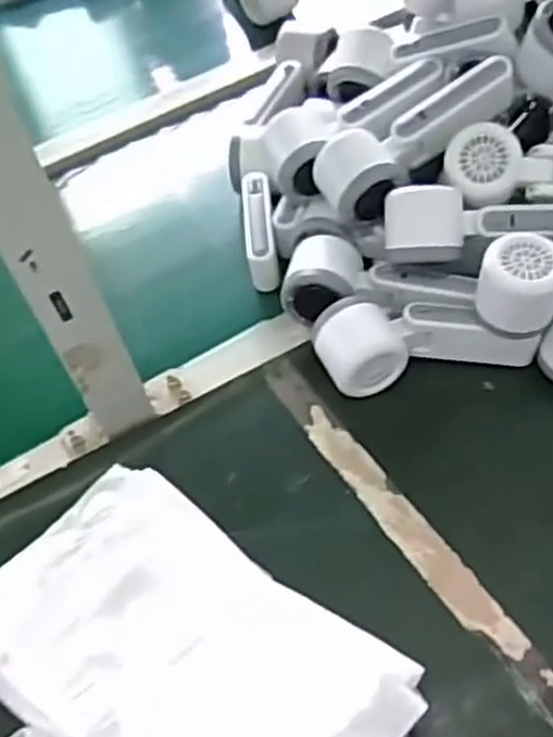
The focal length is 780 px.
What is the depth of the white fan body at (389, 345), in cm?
59.0
